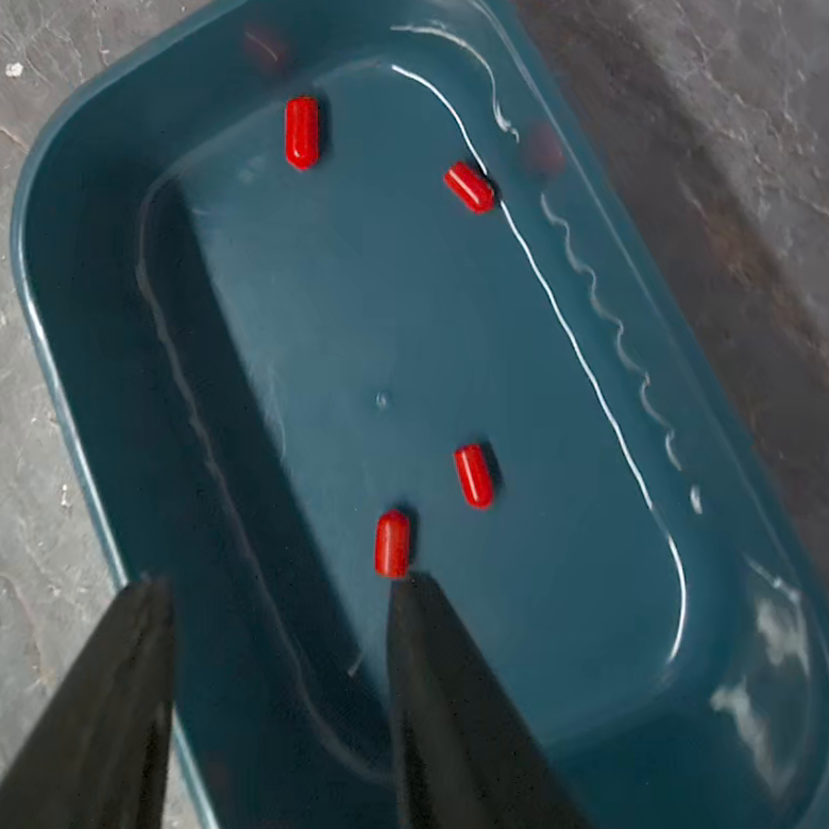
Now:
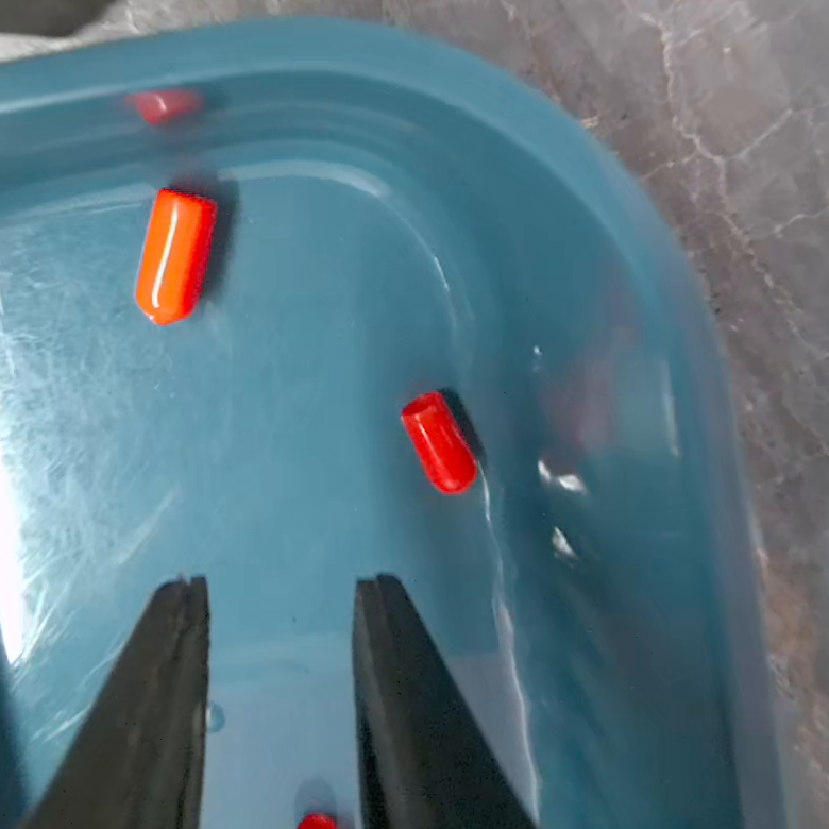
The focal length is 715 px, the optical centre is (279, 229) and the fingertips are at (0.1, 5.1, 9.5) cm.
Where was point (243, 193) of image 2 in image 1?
[328, 91]
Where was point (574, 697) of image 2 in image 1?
[595, 318]
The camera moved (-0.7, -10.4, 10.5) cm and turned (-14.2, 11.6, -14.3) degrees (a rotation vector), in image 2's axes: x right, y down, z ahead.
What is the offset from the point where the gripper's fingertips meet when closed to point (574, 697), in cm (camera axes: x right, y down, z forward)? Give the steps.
In image 1: (595, 318)
Lens distortion: small
Without the rotation = (595, 318) rotated by (14.2, -11.6, 14.3) degrees = (425, 194)
Parallax in y = 194 - 697 = -503 px
Pixels from centre = 194 - 229 = -35 px
Depth = (focal length · move down - pixels from centre · move ahead) / parallax = (715 · (-10.4) - (-35) · 10.5) / (-503) = (-7436 - (-367.5)) / (-503) = -7068.5 / (-503) = 14.1 cm
Right of the camera ≈ 5.8 cm
Down from the camera ≈ 8.6 cm
Offset = (right, down, depth) - fingertips = (5.8, 8.6, 14.1) - (0.1, 5.1, 9.5) = (5.7, 3.5, 4.6) cm
If I closed now, would that point be between the fingertips? no
